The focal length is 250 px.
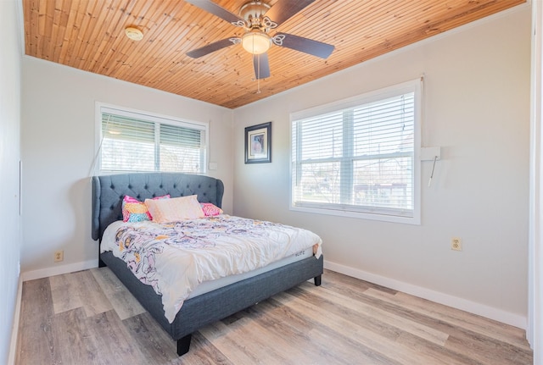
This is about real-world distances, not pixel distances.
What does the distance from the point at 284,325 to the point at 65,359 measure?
4.85ft

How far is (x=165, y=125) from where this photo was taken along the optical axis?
12.9ft

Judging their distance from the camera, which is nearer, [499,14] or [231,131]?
[499,14]

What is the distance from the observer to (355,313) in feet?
7.25

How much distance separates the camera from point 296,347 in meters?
1.77

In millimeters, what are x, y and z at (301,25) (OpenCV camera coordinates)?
(269, -1400, 2260)

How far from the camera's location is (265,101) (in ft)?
13.8

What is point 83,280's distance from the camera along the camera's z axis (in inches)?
112

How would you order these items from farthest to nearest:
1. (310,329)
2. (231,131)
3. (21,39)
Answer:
1. (231,131)
2. (21,39)
3. (310,329)

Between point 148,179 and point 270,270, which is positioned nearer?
point 270,270

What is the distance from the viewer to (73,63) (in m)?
2.97

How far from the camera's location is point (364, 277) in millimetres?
2938

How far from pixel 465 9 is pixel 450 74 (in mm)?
509

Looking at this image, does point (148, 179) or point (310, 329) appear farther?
point (148, 179)

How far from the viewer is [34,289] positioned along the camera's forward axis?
2604mm

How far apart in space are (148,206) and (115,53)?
1.79 m

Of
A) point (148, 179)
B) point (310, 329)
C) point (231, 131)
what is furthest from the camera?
point (231, 131)

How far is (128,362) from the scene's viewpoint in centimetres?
161

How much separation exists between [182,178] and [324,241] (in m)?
2.35

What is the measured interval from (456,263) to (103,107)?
441 cm

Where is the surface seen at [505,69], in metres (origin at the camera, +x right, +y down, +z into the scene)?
(1.92, -0.93, 2.08)

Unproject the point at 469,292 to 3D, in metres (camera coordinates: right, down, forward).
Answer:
(1.76, 0.98, 2.25)

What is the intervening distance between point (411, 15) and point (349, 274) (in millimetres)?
2704
